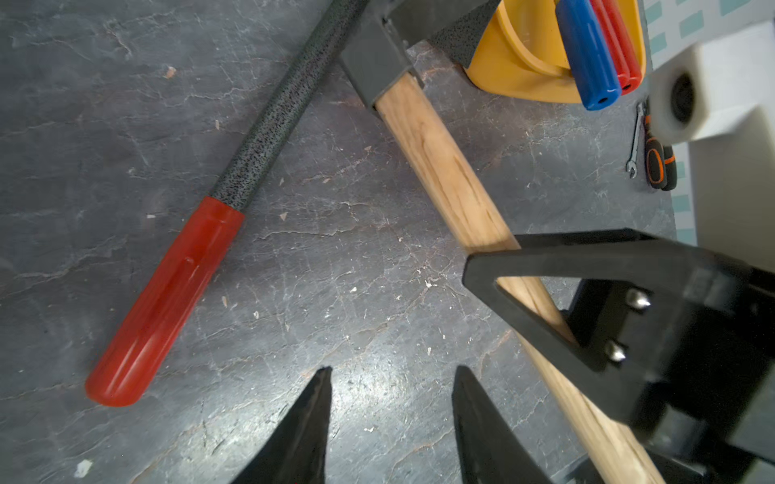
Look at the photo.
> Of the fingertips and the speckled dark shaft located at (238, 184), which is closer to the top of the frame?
The speckled dark shaft located at (238, 184) is nearer the top of the frame than the fingertips.
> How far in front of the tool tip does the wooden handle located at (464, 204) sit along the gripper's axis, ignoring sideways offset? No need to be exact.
Something like 61 millimetres.
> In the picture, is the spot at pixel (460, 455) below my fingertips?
Yes.
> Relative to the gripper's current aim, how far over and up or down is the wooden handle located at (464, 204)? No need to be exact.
Shift 36 millimetres right and 42 millimetres up.
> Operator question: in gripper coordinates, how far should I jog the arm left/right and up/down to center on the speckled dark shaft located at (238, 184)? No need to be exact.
Go 95 millimetres left and 39 millimetres up.
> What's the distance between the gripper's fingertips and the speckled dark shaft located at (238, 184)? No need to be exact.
Close to 144 millimetres.
